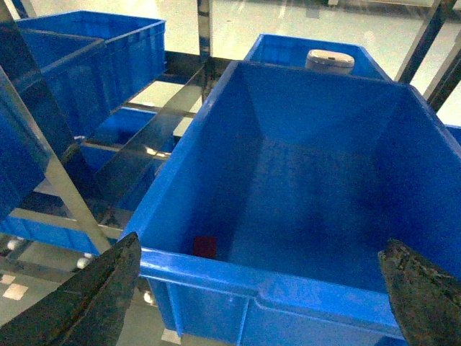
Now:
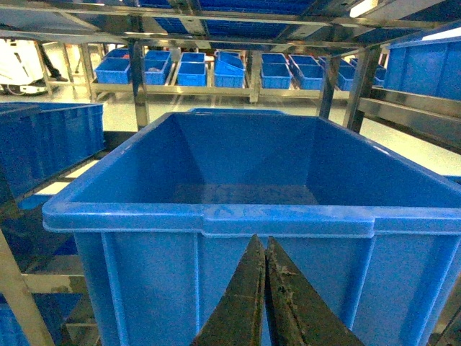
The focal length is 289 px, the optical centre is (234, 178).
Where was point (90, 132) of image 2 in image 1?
[152, 56]
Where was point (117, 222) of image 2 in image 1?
[180, 277]
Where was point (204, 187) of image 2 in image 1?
[262, 144]
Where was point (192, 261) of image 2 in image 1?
[243, 307]
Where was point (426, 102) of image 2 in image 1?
out of view
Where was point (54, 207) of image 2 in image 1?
hidden
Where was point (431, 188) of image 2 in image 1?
out of view
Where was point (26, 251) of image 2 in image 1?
[100, 205]
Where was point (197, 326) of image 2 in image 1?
[239, 338]
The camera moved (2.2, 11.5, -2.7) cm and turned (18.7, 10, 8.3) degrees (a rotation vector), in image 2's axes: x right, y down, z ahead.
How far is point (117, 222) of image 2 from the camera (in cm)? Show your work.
In image 1: (180, 277)
Lens distortion: small
Corrected for the turn = (180, 277) rotated by (-18.7, -10, -8.3) degrees = (135, 423)
Parallax in y = 423 - 222 = 201 px
Pixels from centre = 423 - 178 = 245 px
Depth = (focal length · move down - pixels from centre · move ahead) / parallax = (289 · 11.5 - 245 · (-2.7)) / 201 = (3323.5 - (-661.5)) / 201 = 3985 / 201 = 19.8 cm
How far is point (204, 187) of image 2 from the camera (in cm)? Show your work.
In image 1: (262, 144)
Lens distortion: small
Corrected for the turn = (262, 144) rotated by (-18.7, -10, -8.3) degrees = (213, 239)
Parallax in y = 239 - 187 = 52 px
Pixels from centre = 239 - 178 = 61 px
Depth = (focal length · move down - pixels from centre · move ahead) / parallax = (289 · 11.5 - 61 · (-2.7)) / 52 = (3323.5 - (-164.7)) / 52 = 3488.2 / 52 = 67.1 cm
